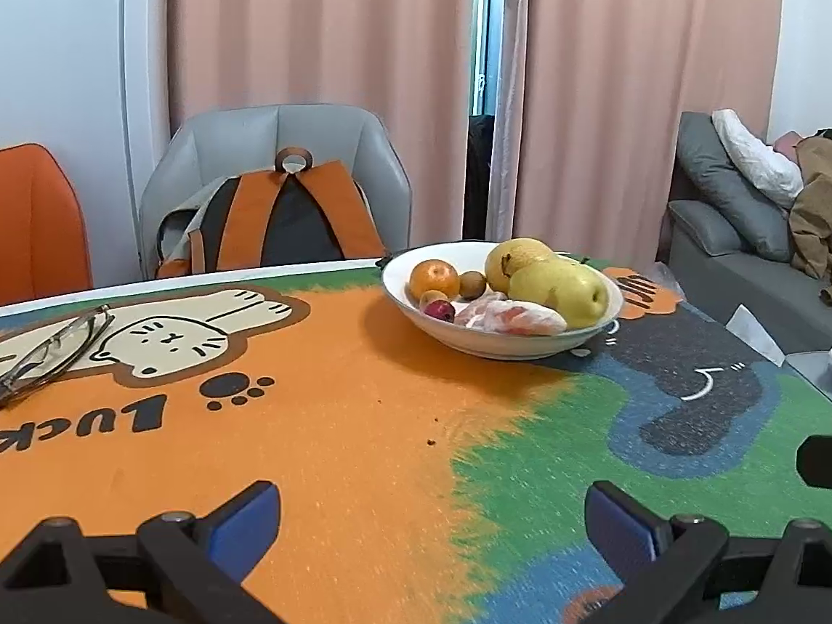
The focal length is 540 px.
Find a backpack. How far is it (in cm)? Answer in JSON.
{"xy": [293, 214], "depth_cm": 79.6}
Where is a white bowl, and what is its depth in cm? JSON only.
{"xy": [511, 349], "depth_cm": 38.0}
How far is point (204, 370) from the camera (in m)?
0.38
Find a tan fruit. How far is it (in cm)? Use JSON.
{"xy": [498, 266], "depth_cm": 45.8}
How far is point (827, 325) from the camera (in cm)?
133.0
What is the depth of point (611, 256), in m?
2.04
